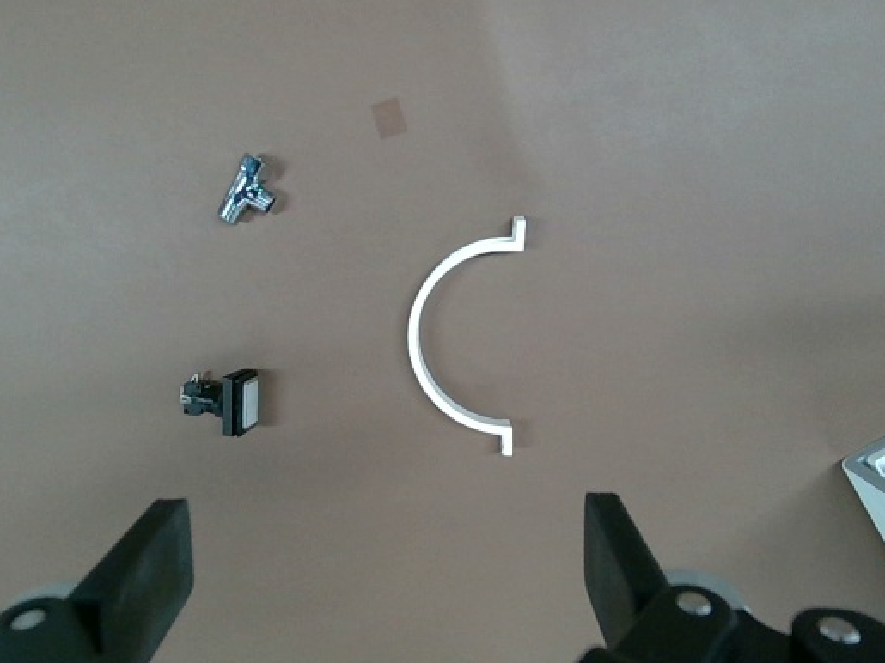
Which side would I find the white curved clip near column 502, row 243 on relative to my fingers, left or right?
right
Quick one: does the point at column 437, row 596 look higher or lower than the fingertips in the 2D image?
lower
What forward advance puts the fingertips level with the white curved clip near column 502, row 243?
around 38.3 cm
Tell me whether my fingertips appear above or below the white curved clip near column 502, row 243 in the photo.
below
